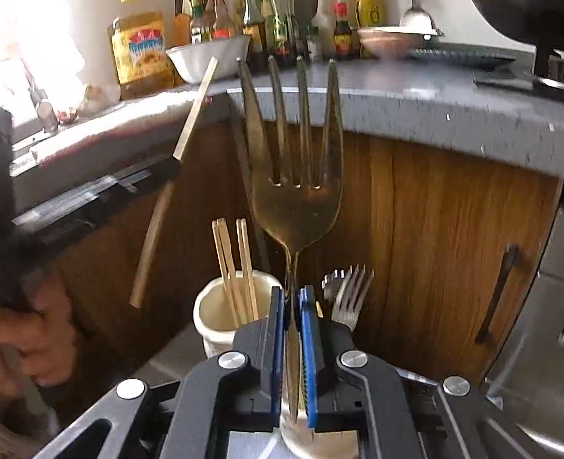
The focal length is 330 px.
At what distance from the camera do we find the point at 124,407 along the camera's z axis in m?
0.060

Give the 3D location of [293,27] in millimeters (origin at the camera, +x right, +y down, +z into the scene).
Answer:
(25, -469, 650)

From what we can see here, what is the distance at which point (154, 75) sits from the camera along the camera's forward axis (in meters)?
0.751

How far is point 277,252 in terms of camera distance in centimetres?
63.1

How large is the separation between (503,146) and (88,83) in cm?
89.5

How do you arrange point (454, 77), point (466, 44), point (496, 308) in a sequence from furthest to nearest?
point (466, 44) > point (454, 77) > point (496, 308)

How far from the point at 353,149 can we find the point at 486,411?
352 mm

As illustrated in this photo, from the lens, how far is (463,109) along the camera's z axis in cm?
22.7

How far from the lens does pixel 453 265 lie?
341mm

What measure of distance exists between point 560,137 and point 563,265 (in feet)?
0.457

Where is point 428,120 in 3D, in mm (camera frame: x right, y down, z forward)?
(131, -97, 259)

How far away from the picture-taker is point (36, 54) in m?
0.519

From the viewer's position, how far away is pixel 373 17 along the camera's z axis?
2.321 ft

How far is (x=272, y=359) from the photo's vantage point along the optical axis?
8.3cm

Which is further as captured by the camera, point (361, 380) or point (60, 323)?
point (60, 323)

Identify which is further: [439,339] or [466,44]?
[466,44]

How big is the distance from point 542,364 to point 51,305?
0.507m

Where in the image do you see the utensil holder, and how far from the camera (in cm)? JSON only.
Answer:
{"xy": [231, 311], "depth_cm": 30.8}

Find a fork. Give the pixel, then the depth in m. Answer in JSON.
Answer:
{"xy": [297, 209], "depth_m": 0.133}
